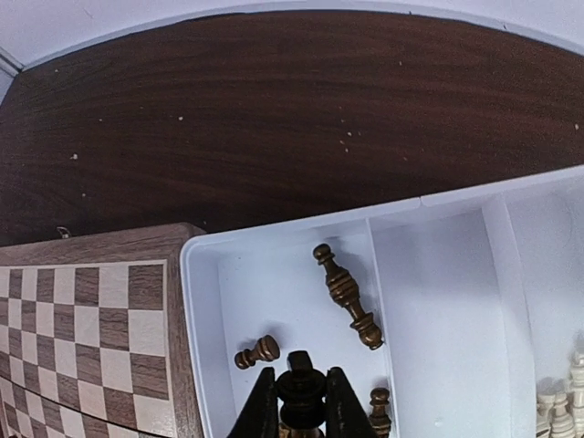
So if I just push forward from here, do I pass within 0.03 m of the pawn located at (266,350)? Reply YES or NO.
NO

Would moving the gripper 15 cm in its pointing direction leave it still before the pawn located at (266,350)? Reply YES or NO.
NO

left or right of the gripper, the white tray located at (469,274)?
Right for the white tray located at (469,274).

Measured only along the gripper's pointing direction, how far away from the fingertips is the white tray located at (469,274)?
It's 0.078 m.

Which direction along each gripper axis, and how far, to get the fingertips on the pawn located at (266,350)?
Shift 0.019 m to the left, 0.054 m down and 0.062 m forward.

